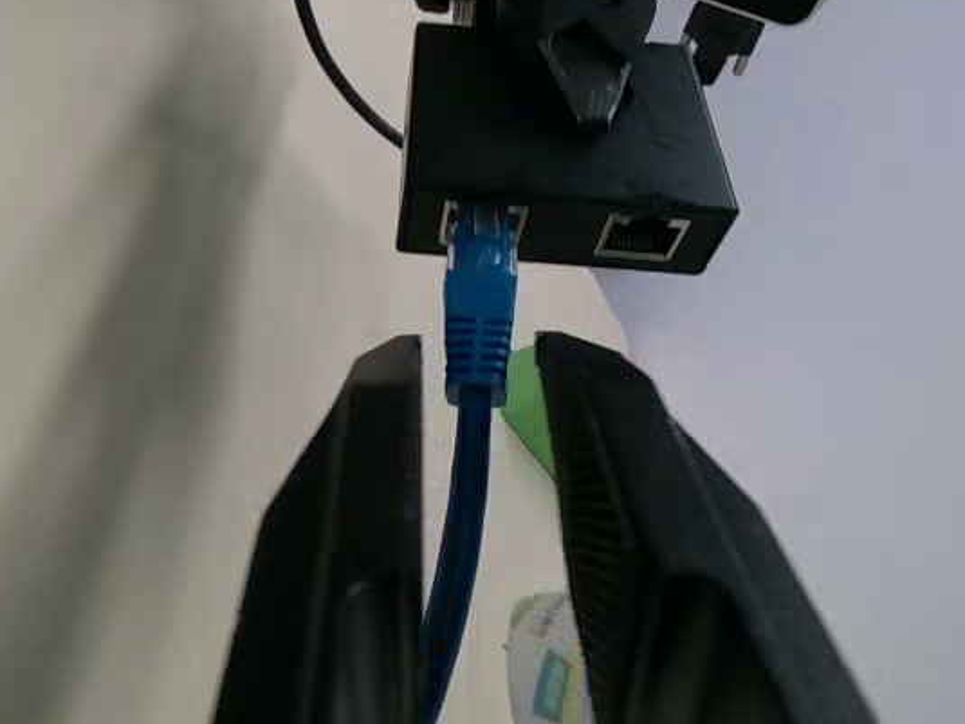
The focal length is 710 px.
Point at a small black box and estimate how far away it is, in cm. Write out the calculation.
Position in the image: (637, 197)
Endpoints: (406, 137), (724, 164)
Span in the image = √((724 - 406)² + (164 - 137)²) = 319 px
Physical span ≈ 5.2 cm
Depth = focal length × physical span / span in the image = 710 × 5.2 / 319 = 11.6 cm
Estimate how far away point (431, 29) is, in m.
0.126
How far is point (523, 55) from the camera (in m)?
0.117
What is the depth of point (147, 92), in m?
0.212
